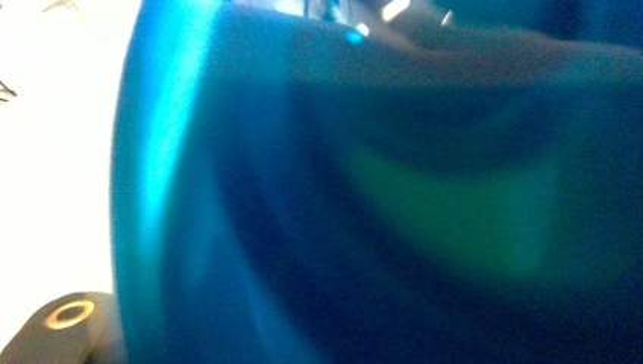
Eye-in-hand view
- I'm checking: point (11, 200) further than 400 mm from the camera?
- no
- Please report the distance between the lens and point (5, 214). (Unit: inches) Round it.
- I'd say 9 in.
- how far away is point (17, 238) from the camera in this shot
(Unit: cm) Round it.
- 23 cm from the camera.
